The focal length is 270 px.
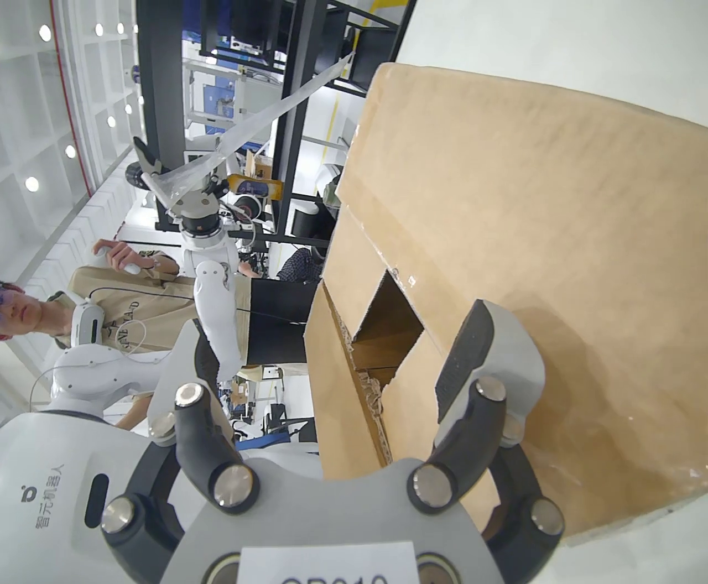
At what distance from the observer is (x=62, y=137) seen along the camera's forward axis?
3517mm

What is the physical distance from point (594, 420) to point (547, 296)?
0.044m

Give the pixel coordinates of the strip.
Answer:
[277, 108]

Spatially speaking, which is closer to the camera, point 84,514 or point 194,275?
point 84,514

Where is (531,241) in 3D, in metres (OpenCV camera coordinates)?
(0.074, -0.021, 0.105)

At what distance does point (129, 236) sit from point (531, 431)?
18.768ft

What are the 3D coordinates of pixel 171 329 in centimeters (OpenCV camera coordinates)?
(-55.9, 11.2, 84.1)

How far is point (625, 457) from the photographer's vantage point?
0.072 meters

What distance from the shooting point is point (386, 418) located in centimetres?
21.5

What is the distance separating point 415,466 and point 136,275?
1082 millimetres

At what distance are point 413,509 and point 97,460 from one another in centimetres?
52.2

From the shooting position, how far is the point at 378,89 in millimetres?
215

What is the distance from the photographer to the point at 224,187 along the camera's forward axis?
405 mm

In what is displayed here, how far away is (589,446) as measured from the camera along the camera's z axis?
0.081 meters

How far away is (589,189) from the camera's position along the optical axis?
0.086 metres

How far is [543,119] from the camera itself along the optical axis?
0.322 ft

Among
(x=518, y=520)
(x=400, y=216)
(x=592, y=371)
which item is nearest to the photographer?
(x=518, y=520)

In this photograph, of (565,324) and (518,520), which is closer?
(518,520)
